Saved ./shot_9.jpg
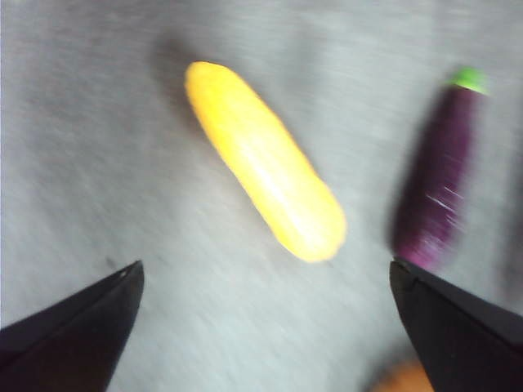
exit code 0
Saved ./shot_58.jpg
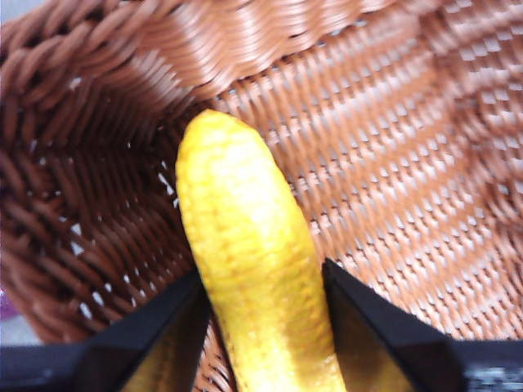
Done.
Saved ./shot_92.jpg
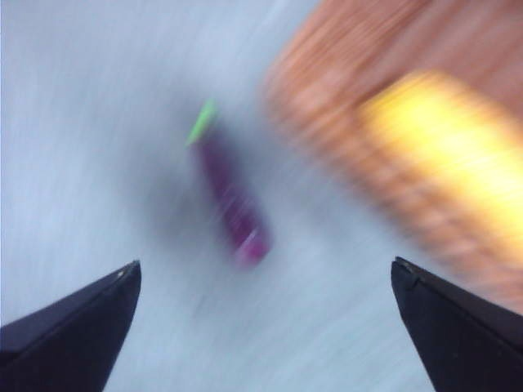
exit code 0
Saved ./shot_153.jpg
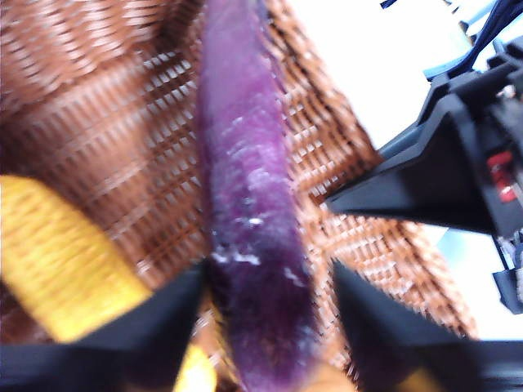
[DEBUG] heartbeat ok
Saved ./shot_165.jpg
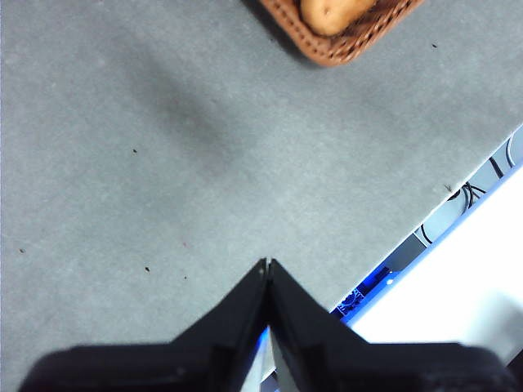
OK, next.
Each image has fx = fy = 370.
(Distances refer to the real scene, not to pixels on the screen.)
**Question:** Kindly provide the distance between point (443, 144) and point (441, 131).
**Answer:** approximately 1.5 centimeters

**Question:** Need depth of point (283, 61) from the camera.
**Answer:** approximately 40.8 centimeters

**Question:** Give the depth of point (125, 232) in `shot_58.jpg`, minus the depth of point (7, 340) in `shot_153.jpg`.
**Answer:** -4.4 centimeters

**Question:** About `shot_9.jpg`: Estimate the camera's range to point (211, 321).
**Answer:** approximately 24.3 centimeters

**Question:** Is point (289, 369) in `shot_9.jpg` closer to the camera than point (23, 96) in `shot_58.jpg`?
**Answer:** nope

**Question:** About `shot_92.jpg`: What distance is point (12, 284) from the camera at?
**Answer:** approximately 34.3 centimeters

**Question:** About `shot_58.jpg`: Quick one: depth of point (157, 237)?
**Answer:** approximately 17.0 centimeters

